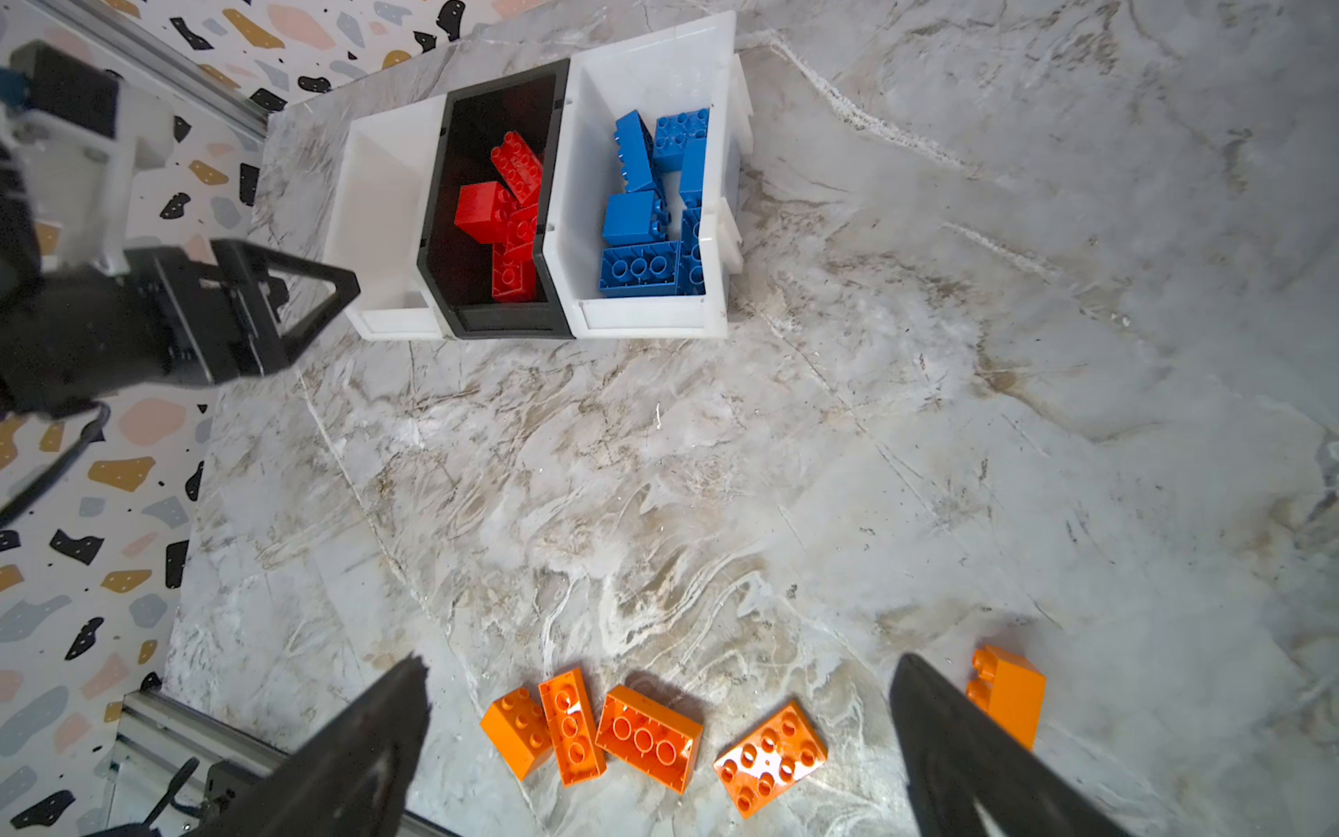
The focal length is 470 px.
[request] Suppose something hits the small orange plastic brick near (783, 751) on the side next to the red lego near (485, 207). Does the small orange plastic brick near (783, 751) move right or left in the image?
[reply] right
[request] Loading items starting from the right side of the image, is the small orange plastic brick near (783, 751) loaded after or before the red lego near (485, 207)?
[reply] before
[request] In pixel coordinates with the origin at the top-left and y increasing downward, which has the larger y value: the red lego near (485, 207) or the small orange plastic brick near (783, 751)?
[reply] the small orange plastic brick
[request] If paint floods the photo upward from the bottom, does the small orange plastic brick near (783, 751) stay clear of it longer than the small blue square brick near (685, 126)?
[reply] no
